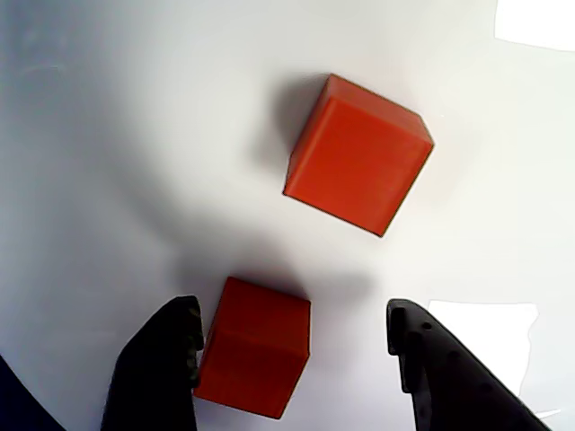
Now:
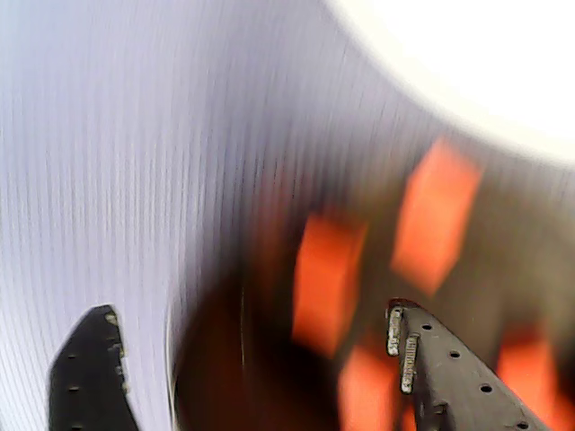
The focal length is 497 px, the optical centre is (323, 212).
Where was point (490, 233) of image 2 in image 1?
out of view
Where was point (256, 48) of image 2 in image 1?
out of view
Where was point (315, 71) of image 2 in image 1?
out of view
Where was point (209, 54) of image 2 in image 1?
out of view
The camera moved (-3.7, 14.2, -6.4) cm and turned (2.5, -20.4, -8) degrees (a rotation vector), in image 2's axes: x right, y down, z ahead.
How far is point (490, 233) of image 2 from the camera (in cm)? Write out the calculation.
Match in image 1: out of view, so can't triangulate
Depth by eye ≈ 21.1 cm
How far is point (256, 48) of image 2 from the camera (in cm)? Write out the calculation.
Match in image 1: out of view, so can't triangulate
Depth by eye ≈ 19.9 cm
